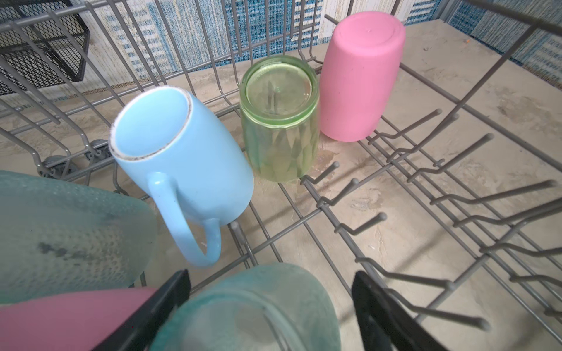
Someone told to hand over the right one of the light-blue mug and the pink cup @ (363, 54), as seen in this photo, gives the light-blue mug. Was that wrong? yes
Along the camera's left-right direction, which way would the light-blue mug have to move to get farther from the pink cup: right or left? left
